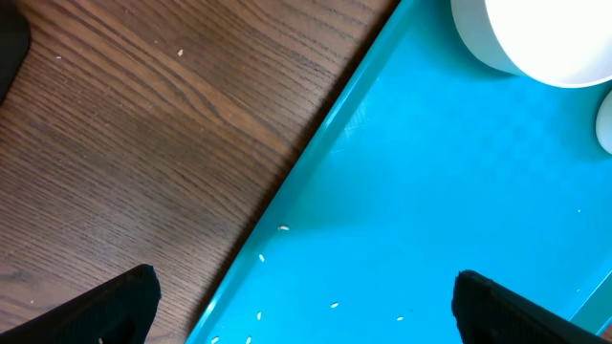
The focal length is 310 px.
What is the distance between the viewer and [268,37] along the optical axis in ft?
0.582

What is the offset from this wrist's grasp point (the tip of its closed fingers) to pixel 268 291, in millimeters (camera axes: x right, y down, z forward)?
(-26, 50, 121)

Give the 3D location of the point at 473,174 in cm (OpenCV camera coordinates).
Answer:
(11.7, 0.1, 21.7)

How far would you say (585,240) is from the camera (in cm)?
24.7

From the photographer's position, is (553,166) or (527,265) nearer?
(553,166)

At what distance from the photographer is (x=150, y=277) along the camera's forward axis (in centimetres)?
9.2

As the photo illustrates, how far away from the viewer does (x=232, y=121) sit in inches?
7.34

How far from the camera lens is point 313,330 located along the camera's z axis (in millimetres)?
230

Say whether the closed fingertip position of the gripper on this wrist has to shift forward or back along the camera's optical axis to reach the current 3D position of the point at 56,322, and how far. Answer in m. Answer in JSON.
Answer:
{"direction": "back", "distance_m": 0.035}

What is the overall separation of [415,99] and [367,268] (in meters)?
0.121

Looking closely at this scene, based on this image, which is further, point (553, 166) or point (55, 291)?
point (553, 166)

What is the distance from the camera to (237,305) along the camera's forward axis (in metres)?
0.216

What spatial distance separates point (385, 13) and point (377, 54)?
0.026 meters

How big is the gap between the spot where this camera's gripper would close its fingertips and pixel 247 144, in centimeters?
11.4

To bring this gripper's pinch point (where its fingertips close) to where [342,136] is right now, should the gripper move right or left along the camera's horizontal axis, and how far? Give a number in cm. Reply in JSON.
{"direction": "right", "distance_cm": 2.4}

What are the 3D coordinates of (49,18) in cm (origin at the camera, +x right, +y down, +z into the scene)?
(-13.3, -8.0, 15.9)

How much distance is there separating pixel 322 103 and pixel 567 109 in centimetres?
17.4

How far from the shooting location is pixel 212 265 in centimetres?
20.8

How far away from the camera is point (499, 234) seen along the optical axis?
0.233 m

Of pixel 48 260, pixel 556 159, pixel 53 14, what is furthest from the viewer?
pixel 556 159

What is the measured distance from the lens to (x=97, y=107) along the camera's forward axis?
173 millimetres

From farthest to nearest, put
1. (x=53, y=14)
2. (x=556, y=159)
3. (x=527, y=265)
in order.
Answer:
(x=527, y=265) → (x=556, y=159) → (x=53, y=14)

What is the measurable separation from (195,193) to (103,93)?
2.97 inches

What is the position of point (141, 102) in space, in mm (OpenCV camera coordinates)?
(-94, -40, 176)

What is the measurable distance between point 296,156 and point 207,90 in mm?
66

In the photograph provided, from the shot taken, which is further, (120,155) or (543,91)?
(543,91)

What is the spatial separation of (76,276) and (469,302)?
224mm
